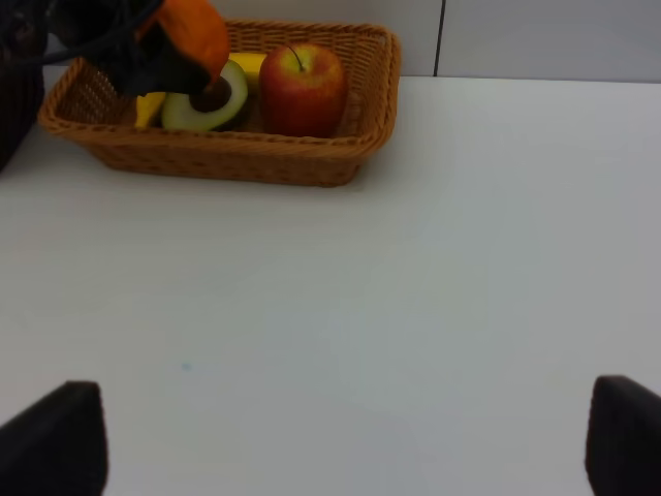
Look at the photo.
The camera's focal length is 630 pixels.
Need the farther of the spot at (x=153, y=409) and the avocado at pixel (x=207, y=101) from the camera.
The avocado at pixel (x=207, y=101)
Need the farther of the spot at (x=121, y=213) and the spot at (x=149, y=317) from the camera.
The spot at (x=121, y=213)
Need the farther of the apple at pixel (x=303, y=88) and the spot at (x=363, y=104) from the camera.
The spot at (x=363, y=104)
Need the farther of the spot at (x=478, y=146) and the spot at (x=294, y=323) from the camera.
The spot at (x=478, y=146)
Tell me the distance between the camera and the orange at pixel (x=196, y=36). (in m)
0.481 m
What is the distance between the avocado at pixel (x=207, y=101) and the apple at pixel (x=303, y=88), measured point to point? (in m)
0.093 m
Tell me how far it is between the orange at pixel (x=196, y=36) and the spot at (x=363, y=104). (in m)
0.210 m
